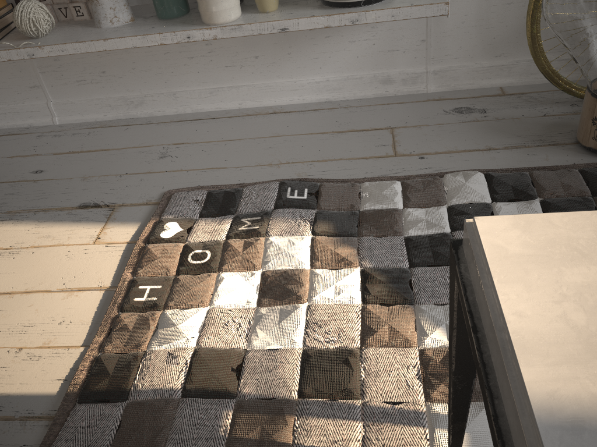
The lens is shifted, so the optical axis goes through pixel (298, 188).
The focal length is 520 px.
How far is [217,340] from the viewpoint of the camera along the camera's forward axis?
39.7 inches

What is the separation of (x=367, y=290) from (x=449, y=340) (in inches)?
18.4

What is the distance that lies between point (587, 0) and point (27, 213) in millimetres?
1536

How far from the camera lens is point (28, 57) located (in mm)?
1485

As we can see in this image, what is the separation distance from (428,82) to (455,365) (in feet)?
4.29

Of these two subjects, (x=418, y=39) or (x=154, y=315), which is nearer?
(x=154, y=315)

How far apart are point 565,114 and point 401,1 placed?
2.03ft

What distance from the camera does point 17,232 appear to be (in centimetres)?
142

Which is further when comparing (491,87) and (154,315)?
(491,87)

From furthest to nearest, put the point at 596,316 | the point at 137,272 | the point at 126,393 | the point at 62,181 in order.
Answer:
the point at 62,181
the point at 137,272
the point at 126,393
the point at 596,316

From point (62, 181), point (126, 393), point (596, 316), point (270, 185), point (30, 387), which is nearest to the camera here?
point (596, 316)

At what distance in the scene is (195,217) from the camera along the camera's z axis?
134 cm

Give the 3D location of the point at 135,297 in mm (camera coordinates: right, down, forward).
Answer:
(-358, 241, 1133)

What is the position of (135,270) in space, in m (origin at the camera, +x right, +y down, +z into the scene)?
(-0.38, 0.19, 1.20)

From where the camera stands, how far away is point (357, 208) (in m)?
1.29

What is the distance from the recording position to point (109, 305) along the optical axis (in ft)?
3.75

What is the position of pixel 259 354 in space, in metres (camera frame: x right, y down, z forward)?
(-0.07, 0.32, 0.98)

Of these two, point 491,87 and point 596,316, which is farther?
point 491,87

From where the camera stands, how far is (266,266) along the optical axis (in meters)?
1.16

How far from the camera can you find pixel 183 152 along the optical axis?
1.65 metres

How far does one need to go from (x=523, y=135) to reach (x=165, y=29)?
3.46ft

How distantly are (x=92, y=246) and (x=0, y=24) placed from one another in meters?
0.80

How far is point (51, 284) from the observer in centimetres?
123
